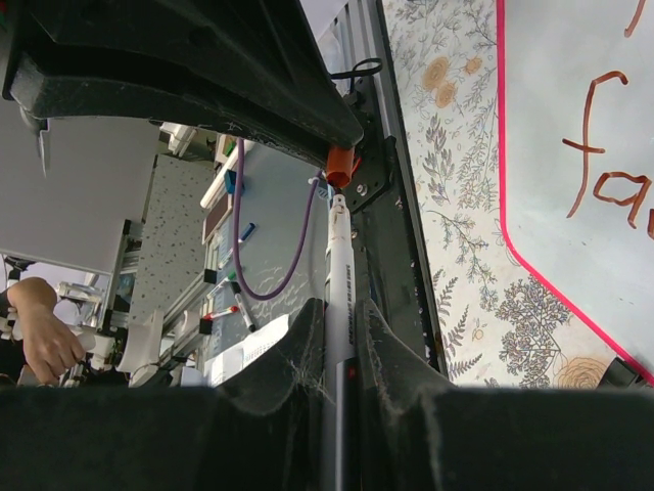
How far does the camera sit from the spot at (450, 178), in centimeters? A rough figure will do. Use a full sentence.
The distance from the camera to the spot at (450, 178) is 43 centimeters.
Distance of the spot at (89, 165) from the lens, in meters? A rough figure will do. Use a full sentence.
The spot at (89, 165) has a depth from the camera of 2.42 meters.
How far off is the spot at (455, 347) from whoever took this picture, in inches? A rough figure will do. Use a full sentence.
From where the picture was taken, the spot at (455, 347) is about 14 inches away.
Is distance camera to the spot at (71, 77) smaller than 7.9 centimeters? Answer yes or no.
no
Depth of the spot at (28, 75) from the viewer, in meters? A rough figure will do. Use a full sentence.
The spot at (28, 75) lies at roughly 0.13 meters from the camera.
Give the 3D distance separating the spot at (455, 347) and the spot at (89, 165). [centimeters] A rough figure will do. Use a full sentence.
The segment joining the spot at (455, 347) and the spot at (89, 165) has a length of 253 centimeters.
